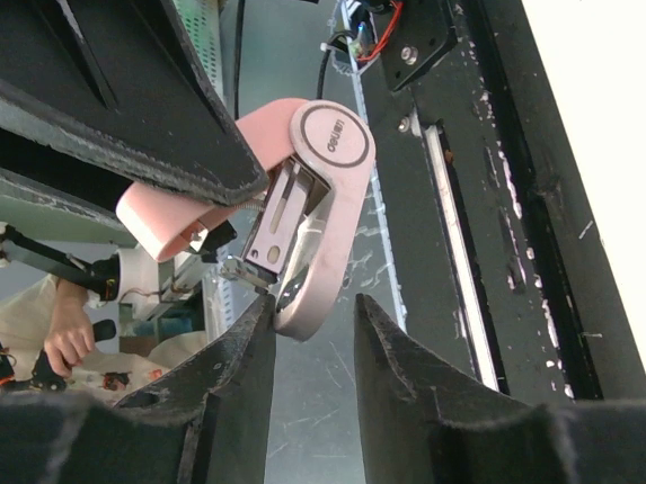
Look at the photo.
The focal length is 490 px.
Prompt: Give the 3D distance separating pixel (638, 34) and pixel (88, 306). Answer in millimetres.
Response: around 962mm

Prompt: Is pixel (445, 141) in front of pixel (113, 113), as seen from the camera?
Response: nope

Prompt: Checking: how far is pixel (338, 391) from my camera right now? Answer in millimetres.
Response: around 448mm

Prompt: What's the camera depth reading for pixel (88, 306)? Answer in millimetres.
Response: around 943mm

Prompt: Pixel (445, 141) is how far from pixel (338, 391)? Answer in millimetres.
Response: around 243mm

